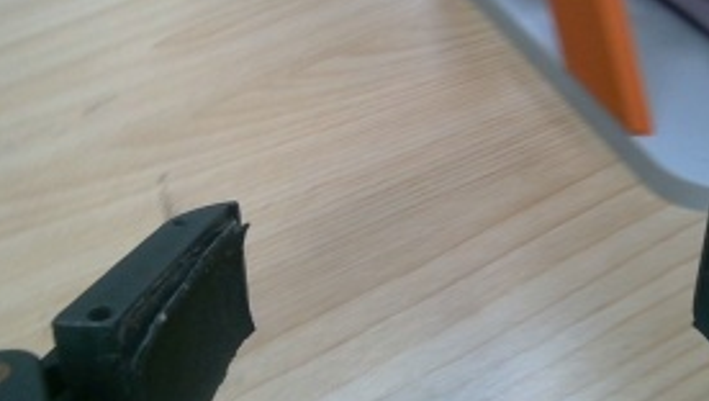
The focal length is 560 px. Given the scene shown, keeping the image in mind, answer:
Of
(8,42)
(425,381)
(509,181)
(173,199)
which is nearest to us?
(425,381)

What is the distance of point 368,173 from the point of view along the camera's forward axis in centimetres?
19.2

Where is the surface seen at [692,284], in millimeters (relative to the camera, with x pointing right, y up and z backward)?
(94, -23, -146)

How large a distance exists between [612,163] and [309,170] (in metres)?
0.102

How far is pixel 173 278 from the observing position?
0.077 m

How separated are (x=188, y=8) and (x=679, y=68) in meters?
0.215

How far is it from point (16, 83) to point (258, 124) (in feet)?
0.408

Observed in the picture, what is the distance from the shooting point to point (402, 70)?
21.8 centimetres

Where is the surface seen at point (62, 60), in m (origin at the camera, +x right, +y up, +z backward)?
(-0.132, 0.064, -0.267)

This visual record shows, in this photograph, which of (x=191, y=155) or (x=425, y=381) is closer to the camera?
(x=425, y=381)

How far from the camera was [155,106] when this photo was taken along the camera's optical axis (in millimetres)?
235

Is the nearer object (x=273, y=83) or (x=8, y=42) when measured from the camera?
(x=273, y=83)

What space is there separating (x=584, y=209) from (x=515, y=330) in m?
0.045

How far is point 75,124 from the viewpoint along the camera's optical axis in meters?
0.238

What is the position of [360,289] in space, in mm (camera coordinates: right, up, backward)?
(2, -26, -168)

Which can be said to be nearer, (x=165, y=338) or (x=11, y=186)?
(x=165, y=338)

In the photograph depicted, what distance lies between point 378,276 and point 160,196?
0.088 meters

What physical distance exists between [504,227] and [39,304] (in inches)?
5.94

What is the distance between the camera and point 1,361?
6.8cm

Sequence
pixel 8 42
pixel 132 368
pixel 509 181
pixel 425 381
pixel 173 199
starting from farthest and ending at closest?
pixel 8 42
pixel 173 199
pixel 509 181
pixel 425 381
pixel 132 368

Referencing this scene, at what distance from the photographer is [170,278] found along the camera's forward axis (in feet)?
0.250

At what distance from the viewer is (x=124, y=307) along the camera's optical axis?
0.224 feet

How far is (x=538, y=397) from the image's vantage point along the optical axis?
13.9 centimetres
